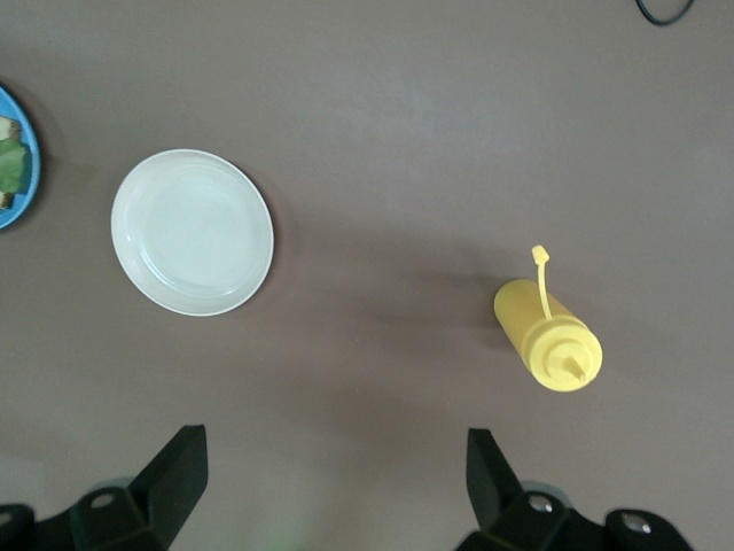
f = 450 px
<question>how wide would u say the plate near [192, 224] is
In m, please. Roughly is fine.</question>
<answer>0.20</answer>
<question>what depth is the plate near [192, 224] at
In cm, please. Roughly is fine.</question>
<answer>54</answer>
